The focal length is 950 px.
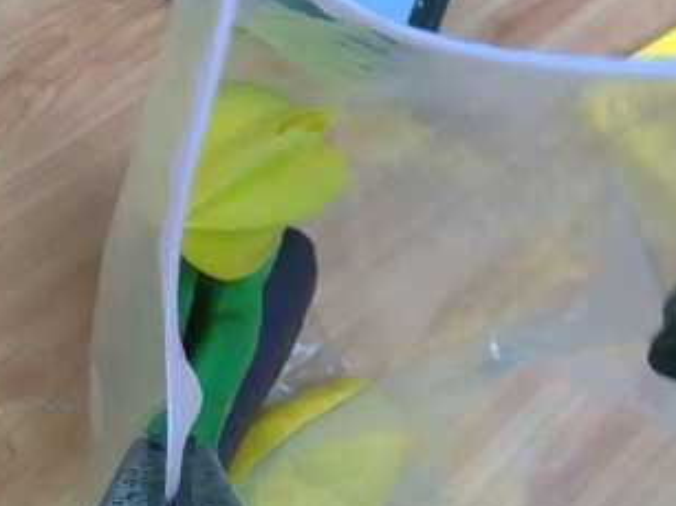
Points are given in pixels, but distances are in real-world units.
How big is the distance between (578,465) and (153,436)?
0.375m

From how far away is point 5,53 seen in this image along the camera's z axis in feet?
1.399

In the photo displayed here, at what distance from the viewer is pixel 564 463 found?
470 mm

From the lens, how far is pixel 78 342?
401 millimetres

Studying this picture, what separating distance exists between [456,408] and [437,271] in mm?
65

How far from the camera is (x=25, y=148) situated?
0.417m

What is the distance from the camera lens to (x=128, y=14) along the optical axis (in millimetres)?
455

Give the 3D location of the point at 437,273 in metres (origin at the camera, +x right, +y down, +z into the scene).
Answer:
(0.045, 0.011, 0.469)

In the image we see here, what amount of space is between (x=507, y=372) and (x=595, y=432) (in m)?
0.053

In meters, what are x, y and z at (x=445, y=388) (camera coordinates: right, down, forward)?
(0.049, 0.064, 0.458)

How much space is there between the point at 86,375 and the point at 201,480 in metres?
0.294

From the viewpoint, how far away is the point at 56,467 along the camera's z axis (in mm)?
382

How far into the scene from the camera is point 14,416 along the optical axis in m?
0.381

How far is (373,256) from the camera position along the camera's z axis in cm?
46.1

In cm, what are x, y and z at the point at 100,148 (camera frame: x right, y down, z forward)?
(-10.9, -4.8, 43.0)

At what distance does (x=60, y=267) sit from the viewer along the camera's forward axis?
407mm
